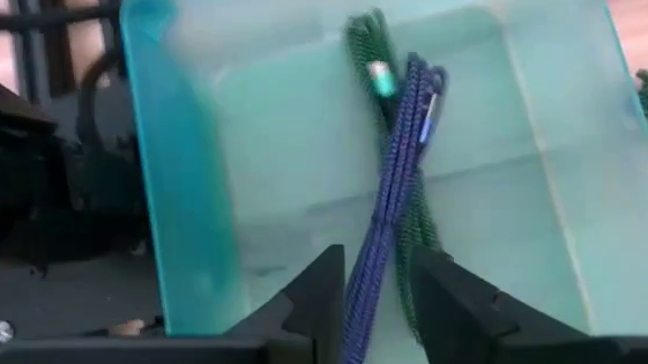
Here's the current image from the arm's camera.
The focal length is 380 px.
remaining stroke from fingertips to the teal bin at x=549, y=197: 9 centimetres
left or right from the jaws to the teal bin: right
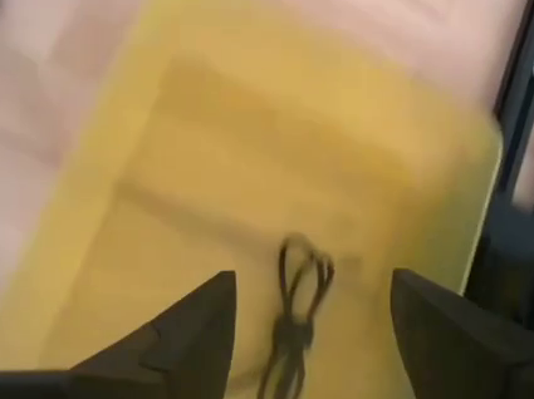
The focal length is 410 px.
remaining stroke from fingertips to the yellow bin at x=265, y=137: 16 centimetres
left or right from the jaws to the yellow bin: left
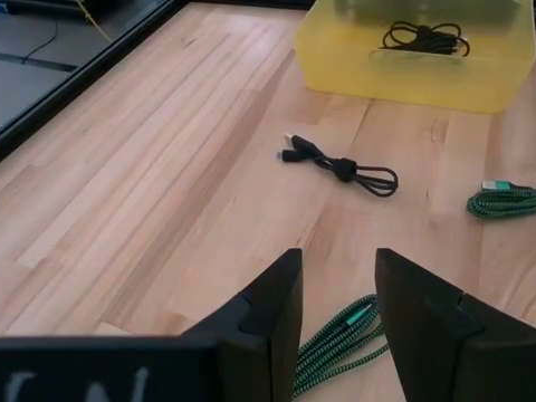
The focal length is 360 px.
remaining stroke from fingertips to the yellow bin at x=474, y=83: 30 centimetres
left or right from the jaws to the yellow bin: right
